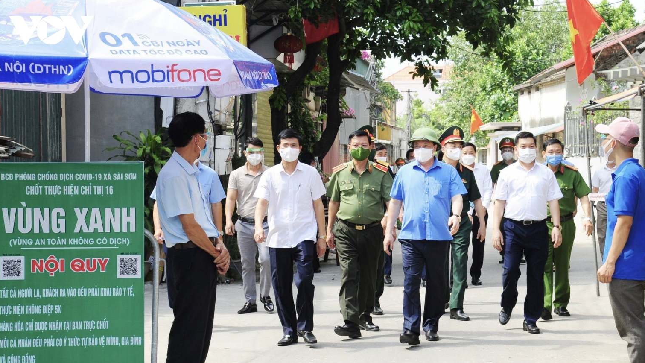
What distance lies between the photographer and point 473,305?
9235 millimetres

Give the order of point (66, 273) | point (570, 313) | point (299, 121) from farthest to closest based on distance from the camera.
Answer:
point (299, 121), point (570, 313), point (66, 273)

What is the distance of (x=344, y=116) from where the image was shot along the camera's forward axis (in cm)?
2255

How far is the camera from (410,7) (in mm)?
12870

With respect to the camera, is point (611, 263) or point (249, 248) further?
point (249, 248)

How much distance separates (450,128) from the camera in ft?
29.1

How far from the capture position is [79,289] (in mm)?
4604

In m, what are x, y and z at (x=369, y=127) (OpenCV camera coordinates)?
(0.54, -0.61, 8.47)

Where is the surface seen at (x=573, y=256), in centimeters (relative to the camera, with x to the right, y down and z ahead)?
(471, 140, 1389)

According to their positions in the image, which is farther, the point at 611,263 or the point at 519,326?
the point at 519,326

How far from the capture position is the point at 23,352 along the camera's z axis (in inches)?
180

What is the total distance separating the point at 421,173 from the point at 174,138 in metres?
2.85

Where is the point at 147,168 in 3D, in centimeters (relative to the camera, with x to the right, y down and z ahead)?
(-244, -18, 1037)

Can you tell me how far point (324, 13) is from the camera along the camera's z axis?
13.4 meters

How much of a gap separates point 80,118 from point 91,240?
7.43 meters

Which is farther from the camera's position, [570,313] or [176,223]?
[570,313]

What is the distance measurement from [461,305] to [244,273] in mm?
2582

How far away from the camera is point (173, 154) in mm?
4991

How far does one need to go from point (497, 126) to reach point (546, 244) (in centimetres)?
3285

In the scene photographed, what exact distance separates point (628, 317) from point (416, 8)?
29.8 feet

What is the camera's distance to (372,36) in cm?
1431

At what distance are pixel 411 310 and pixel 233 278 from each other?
4.78 m

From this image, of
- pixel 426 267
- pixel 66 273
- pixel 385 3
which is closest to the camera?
pixel 66 273
